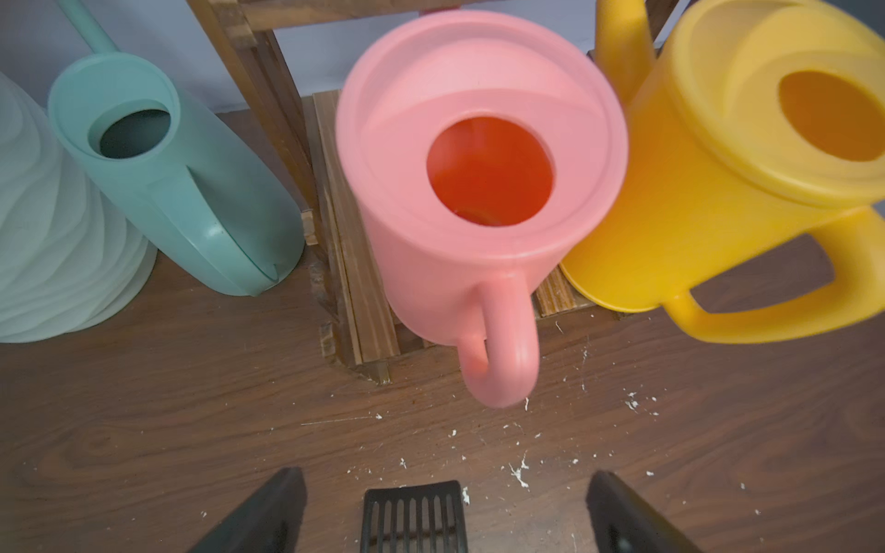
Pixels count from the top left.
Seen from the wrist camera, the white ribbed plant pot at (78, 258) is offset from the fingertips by 34 cm left.
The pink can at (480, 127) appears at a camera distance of 11 cm.
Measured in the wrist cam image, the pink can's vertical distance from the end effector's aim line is 9 cm up.
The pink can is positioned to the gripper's right.
